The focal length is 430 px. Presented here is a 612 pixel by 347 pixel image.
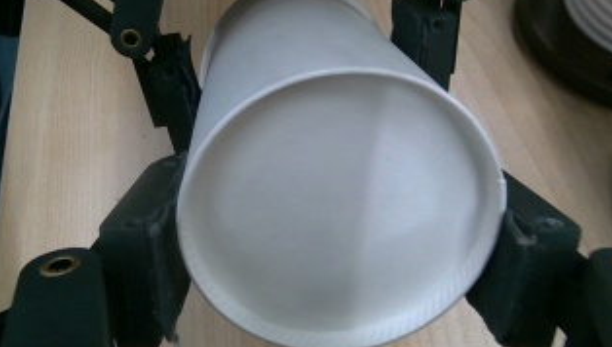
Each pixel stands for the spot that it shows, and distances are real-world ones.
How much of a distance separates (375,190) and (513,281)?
0.091 ft

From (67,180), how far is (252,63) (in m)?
0.168

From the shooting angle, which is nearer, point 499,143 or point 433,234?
point 433,234

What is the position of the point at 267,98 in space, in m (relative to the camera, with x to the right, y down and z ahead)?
(-0.006, -0.011, 0.060)

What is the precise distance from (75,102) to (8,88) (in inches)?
2.39

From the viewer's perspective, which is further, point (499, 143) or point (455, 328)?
point (499, 143)

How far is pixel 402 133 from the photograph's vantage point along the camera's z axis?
6.4 centimetres

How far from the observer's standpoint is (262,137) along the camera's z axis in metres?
0.063

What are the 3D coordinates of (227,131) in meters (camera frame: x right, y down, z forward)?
(-0.012, -0.006, 0.062)

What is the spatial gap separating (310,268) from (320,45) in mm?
37

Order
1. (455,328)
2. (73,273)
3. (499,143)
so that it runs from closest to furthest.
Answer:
1. (73,273)
2. (455,328)
3. (499,143)

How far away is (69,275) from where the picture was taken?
0.061 m

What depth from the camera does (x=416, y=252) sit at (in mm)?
72

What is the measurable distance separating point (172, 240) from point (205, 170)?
0.016 metres

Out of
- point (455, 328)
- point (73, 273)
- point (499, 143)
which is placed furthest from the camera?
point (499, 143)

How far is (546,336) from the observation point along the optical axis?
75 millimetres

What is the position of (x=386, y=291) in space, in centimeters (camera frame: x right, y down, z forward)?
(1.4, 2.0, 7.4)

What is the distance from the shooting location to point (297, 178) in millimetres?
66

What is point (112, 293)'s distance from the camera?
0.065 metres

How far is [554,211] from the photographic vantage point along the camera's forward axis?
0.072 m

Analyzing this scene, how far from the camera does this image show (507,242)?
0.071 m

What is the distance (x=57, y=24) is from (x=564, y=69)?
265 millimetres

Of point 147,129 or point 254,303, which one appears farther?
point 147,129
